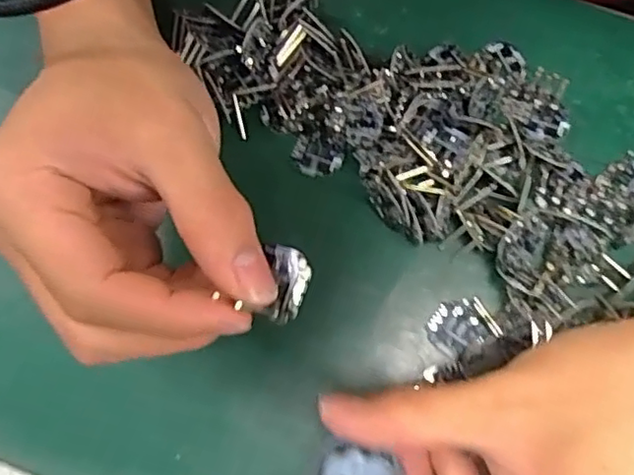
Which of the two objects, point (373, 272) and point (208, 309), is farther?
point (373, 272)

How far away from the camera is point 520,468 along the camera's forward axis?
156 mm

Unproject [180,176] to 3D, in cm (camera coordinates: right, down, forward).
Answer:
(-3.9, -1.8, 18.1)

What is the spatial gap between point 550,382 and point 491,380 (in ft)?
0.055

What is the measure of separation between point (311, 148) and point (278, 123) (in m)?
0.020

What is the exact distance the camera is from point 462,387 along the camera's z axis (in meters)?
0.178

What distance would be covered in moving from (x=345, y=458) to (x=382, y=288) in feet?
0.318

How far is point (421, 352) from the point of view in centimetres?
26.5

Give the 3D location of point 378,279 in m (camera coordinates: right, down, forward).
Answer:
(0.028, 0.019, 0.276)

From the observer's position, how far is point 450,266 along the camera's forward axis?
274mm

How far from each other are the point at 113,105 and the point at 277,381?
13.6cm

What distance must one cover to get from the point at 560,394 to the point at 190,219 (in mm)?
114

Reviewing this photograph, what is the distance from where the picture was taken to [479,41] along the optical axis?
0.964 feet

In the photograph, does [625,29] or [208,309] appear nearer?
[208,309]

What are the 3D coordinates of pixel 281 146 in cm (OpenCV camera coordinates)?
(-1.6, -4.3, 29.1)

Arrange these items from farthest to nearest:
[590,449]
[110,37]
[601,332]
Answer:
[110,37] → [601,332] → [590,449]

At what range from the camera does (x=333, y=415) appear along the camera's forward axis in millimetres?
191

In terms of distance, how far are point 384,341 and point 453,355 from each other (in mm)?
30

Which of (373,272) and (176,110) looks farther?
(373,272)

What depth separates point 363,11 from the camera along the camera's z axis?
301 millimetres

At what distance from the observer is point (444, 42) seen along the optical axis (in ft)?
0.976

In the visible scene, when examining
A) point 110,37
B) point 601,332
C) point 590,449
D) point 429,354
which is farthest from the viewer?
point 429,354

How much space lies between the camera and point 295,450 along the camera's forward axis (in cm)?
25.5
